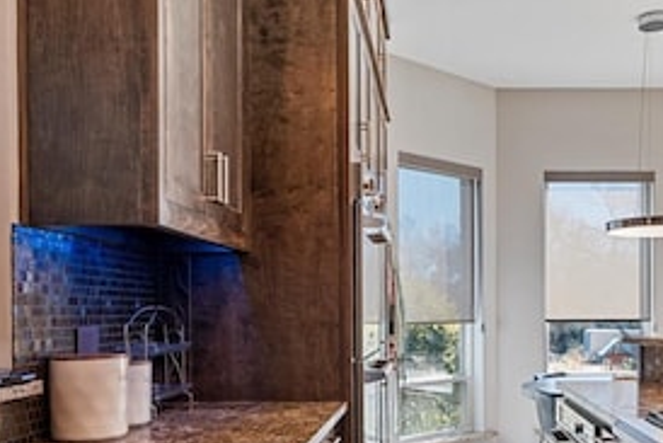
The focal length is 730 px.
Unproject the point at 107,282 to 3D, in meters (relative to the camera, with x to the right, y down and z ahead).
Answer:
(-0.64, 0.19, 2.23)

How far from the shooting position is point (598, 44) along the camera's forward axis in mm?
4916

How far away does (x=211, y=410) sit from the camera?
224 centimetres

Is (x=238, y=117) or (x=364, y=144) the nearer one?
(x=238, y=117)

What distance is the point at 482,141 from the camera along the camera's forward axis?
227 inches

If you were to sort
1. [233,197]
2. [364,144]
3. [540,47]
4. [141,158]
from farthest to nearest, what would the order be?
[540,47], [364,144], [233,197], [141,158]

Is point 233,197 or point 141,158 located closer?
point 141,158

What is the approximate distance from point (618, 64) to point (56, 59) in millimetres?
4426

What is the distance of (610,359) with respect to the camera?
18.1 feet

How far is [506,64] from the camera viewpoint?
5.35 meters

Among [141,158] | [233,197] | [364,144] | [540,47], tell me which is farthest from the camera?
[540,47]

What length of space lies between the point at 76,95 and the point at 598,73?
455 cm

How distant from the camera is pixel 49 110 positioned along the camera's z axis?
1835mm

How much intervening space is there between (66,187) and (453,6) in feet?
10.5

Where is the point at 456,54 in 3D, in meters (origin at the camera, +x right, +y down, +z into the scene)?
(0.90, -1.15, 5.22)

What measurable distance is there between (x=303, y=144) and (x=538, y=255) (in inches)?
144

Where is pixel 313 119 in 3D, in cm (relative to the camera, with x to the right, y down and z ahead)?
(-4, -32, 251)

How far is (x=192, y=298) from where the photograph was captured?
2529 mm

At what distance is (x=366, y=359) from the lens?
2676 mm

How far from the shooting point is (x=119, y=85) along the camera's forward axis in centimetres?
181

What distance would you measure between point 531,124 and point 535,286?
51.5 inches

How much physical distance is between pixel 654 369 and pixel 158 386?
80.0 inches

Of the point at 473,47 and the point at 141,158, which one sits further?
the point at 473,47
